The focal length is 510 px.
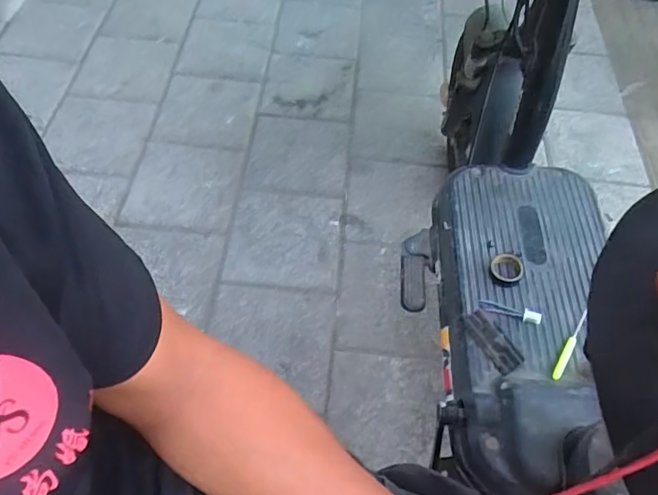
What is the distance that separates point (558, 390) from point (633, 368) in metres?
0.331

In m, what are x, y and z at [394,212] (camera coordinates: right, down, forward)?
(0.131, -0.070, 1.006)

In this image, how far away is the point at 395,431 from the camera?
841mm

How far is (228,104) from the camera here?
1001 mm

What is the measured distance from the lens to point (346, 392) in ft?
2.905

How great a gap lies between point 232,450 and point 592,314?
0.826ft

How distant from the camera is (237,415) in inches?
13.53

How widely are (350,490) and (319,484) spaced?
0.020 metres

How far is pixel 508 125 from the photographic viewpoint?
79.3 cm

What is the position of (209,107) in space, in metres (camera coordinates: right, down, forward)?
(-0.243, -0.284, 1.033)

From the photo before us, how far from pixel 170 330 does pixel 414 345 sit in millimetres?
640

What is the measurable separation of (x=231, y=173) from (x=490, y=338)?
0.679 metres

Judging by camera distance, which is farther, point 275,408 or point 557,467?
point 557,467

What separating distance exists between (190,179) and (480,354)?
2.426 feet

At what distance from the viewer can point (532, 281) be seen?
2.184ft

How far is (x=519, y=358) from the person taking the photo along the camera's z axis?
600mm

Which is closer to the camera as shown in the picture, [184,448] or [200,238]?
[184,448]

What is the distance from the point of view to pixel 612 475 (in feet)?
0.826

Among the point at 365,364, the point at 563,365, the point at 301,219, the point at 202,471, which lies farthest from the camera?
the point at 301,219

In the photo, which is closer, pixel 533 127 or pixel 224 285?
pixel 533 127

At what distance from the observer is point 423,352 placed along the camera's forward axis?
909 millimetres

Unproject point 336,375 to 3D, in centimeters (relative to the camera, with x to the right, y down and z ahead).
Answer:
(1.3, 23.2, 92.3)

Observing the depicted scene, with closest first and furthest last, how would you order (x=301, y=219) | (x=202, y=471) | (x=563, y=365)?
(x=202, y=471), (x=563, y=365), (x=301, y=219)
